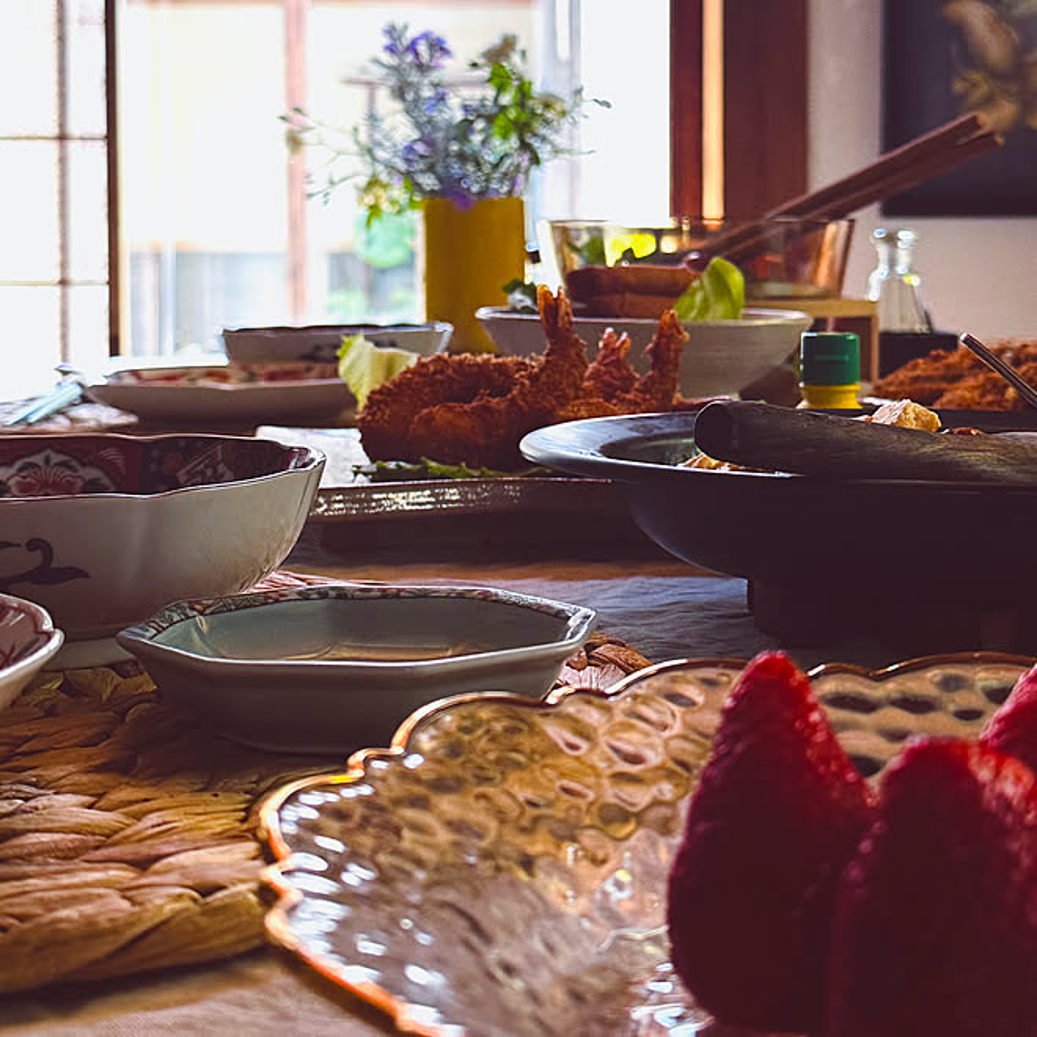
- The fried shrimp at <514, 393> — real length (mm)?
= 148
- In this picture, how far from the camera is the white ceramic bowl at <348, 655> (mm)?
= 640
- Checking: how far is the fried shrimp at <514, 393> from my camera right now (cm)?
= 102.6
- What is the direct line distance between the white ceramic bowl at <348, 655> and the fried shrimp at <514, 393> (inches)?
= 15.7
